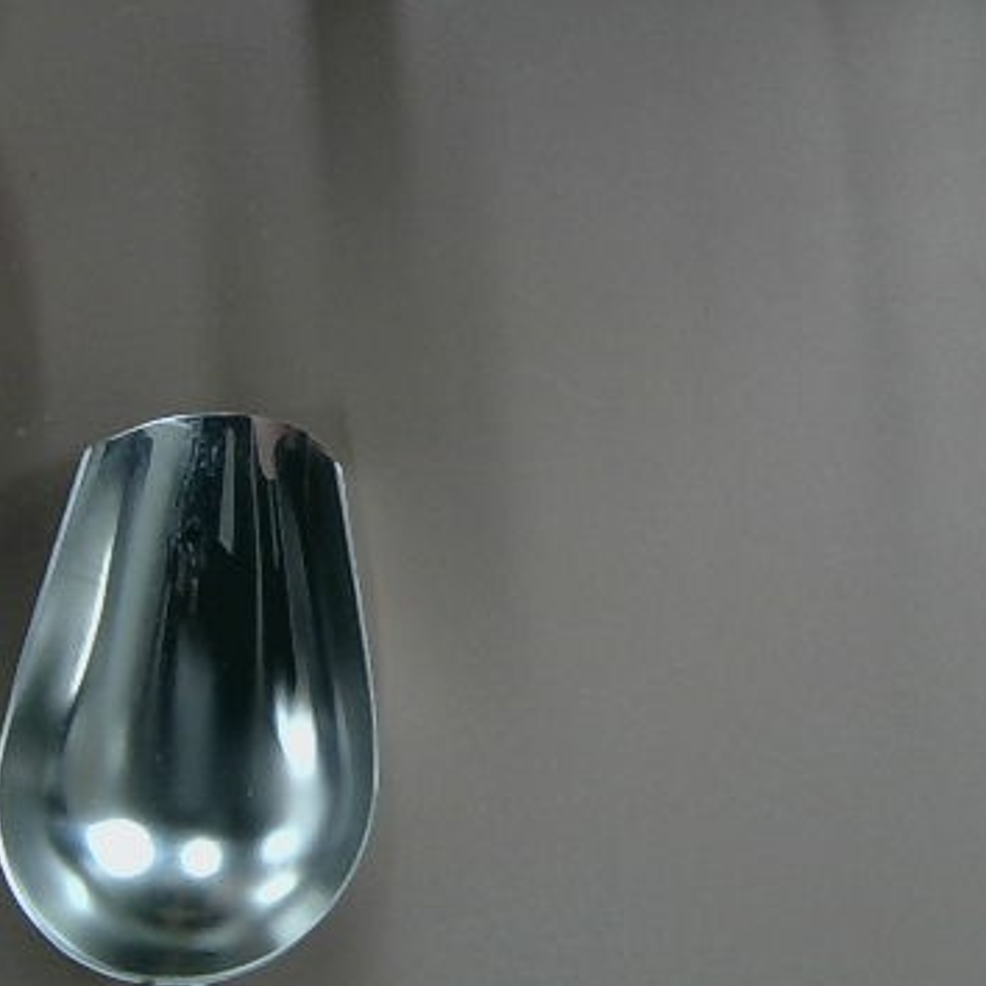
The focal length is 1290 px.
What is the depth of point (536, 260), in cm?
38.0
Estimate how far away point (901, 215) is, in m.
0.384
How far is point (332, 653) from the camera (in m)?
0.354
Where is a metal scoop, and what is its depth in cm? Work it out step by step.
Position in the image: (185, 756)
Edges: (139, 980), (268, 421)
Size in pixels = sqrt((268 - 139)^2 + (980 - 421)^2) = 574 px
Physical size ≈ 15.1 cm
Distance = focal length * physical size / size in pixels = 1290 * 15.1 / 574 = 33.9 cm
